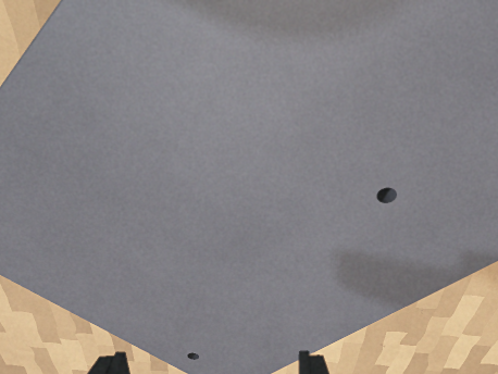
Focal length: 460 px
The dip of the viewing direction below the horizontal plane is 52°.
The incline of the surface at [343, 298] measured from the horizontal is 0°.
